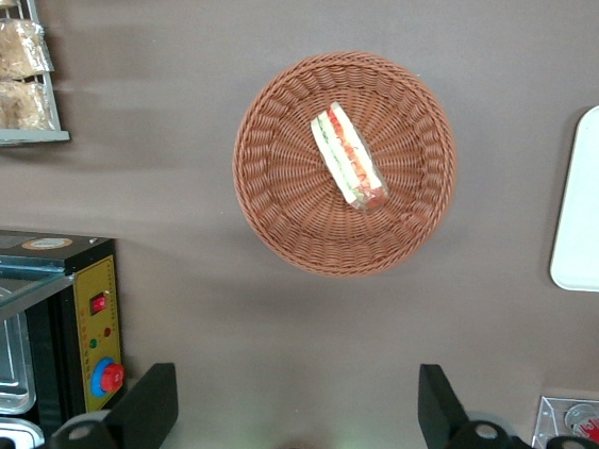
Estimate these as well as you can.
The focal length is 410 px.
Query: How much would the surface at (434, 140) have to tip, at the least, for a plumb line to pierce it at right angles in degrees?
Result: 64°
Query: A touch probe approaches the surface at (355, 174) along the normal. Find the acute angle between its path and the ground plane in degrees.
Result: 55°
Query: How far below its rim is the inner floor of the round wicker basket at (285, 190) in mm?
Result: 48 mm
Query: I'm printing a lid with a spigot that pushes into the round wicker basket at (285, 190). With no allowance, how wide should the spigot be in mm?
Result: 275 mm
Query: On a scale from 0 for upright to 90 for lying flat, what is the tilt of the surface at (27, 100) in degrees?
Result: 72°
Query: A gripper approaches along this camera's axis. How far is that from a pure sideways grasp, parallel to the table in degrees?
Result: 76°
